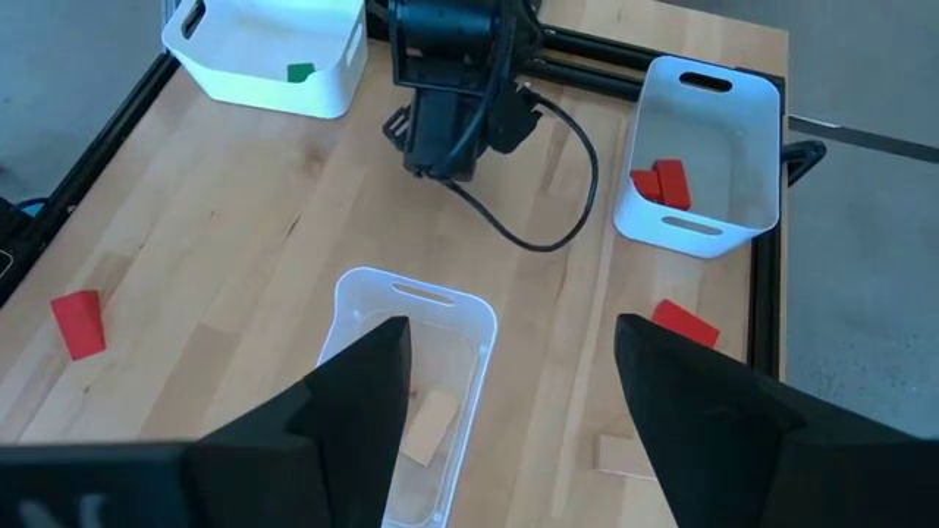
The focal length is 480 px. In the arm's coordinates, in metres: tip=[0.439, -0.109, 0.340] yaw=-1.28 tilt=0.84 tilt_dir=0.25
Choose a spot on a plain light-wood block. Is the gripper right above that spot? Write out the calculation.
Plain light-wood block: at (437, 408)
Spot straight below the gripper: (459, 463)
Gap right in the image ~ -0.021 m
Gap up in the image ~ 0.044 m
Image right, in the arm's axes = (cos(yaw), sin(yaw)) = (cos(-1.28), sin(-1.28)) = (0.287, -0.958)
Image up, in the arm's axes = (-sin(yaw), cos(yaw)) = (0.958, 0.287)
Move = gap right * image right + gap up * image up = -0.021 * (0.287, -0.958) + 0.044 * (0.958, 0.287) = (0.036, 0.033) m
New position = tip + move = (0.439, -0.109) + (0.036, 0.033) = (0.475, -0.076) m
Distance to move = sqrt(0.036**2 + 0.033**2) = 0.049 m
Lined up (within 0.02 m)? 0.049 >= 0.02, so no
